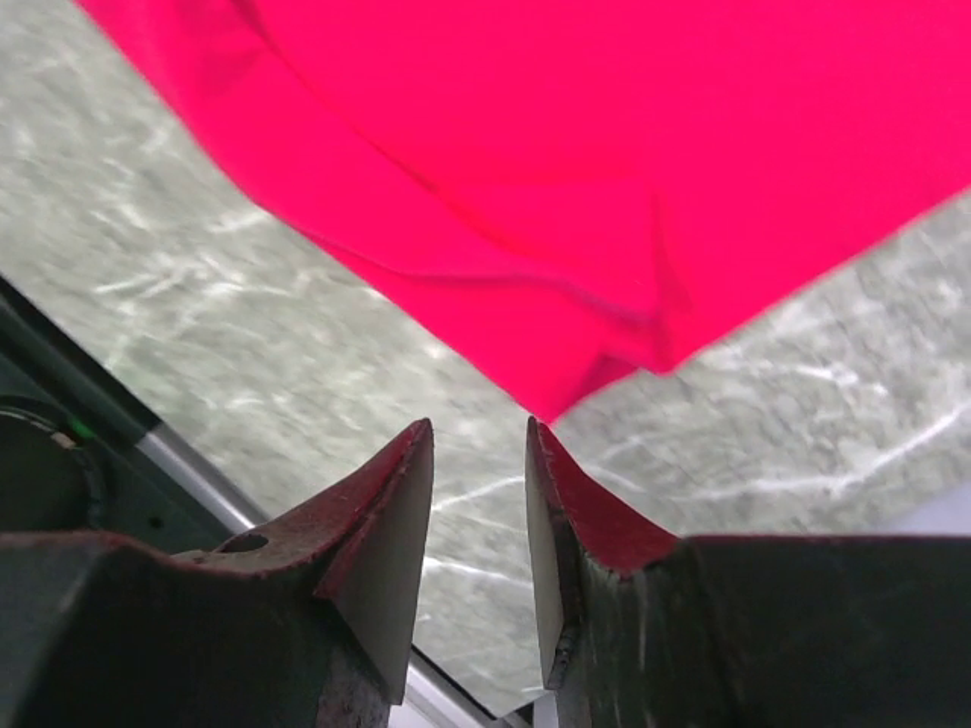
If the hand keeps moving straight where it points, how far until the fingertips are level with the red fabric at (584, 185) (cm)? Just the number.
9.6
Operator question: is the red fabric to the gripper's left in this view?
no
